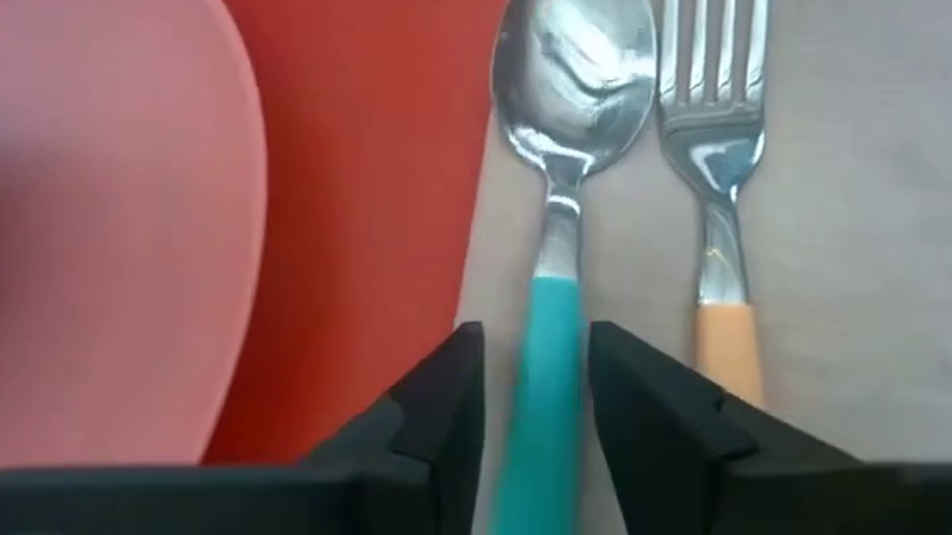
Q1. Camera's view: is rightward or leftward the way to push the teal spoon at [561, 153] so it ends up touching the fork at [718, 138]?
A1. rightward

Q2. From the middle of the image, which direction, right or left, should a sideways sweep go so that it meets the fork at [718, 138] on its way to the border?
A2. right

